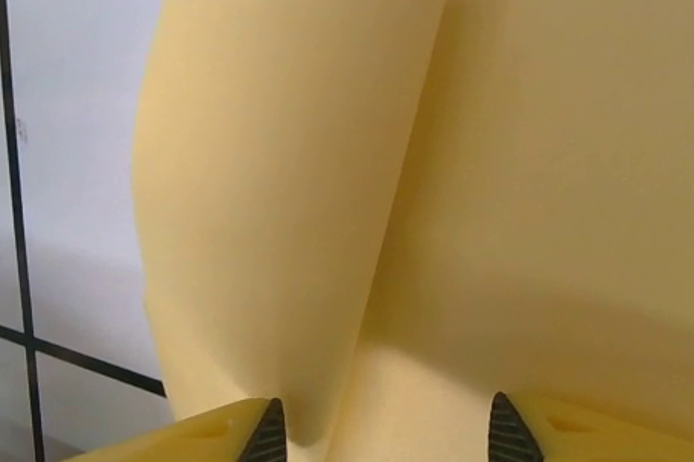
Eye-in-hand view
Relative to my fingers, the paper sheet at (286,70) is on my left.
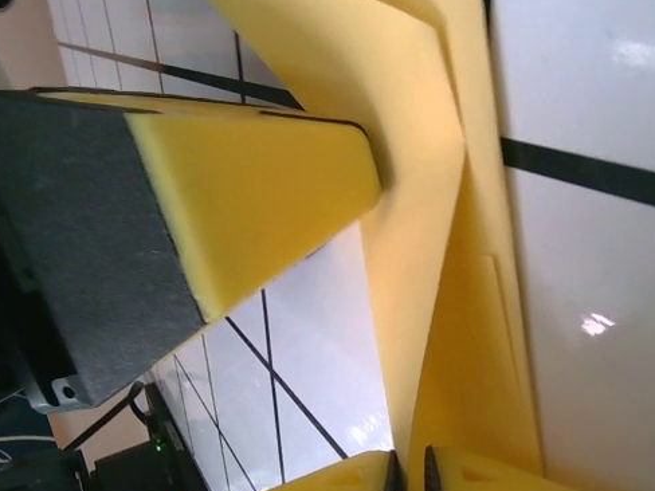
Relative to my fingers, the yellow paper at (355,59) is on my left.
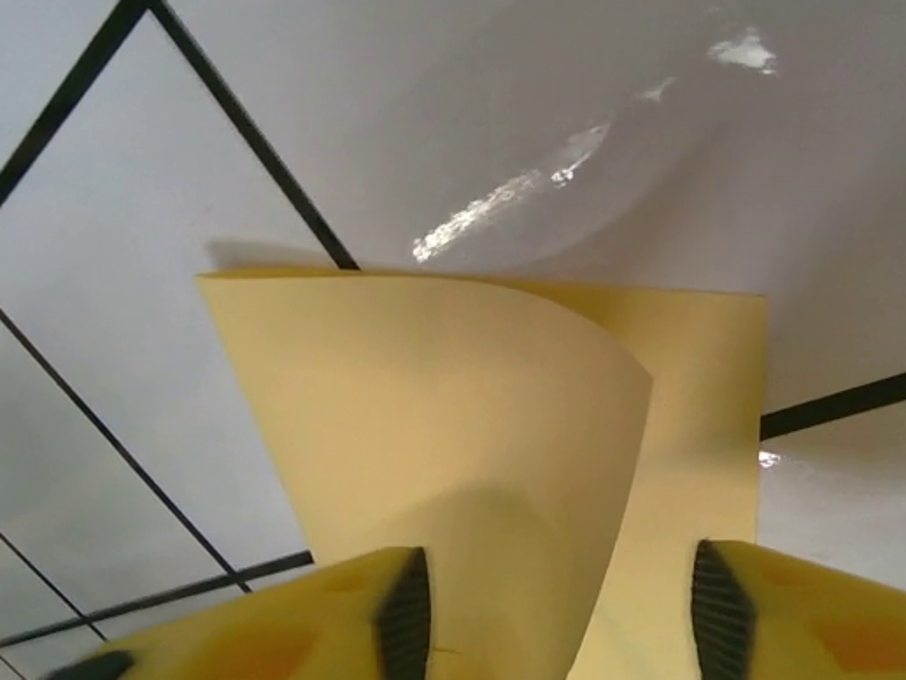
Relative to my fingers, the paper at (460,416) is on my left.
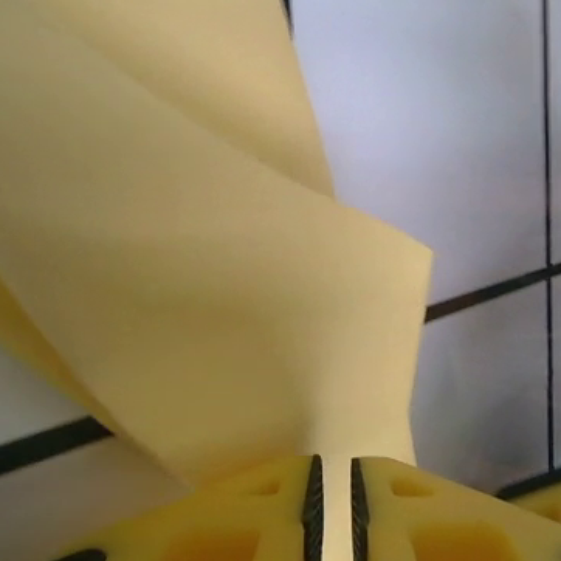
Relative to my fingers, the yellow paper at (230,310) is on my left.
